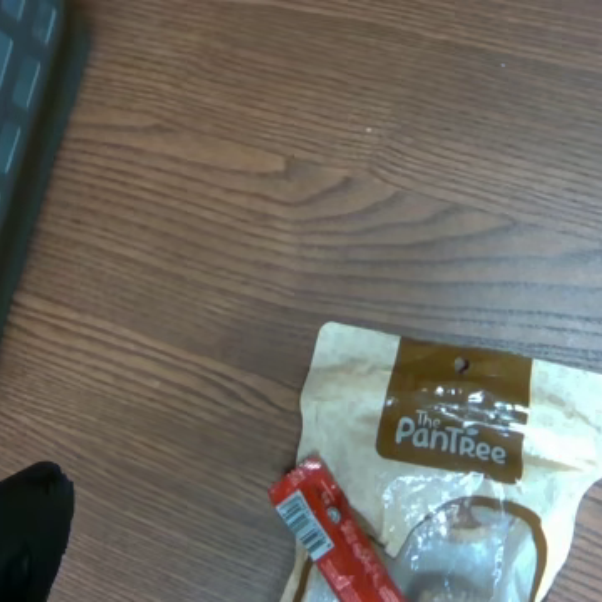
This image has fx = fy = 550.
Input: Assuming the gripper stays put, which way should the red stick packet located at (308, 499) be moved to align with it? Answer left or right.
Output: right
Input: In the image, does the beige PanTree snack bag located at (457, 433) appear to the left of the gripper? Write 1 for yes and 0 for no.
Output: 0
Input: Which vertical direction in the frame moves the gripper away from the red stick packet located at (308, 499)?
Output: up
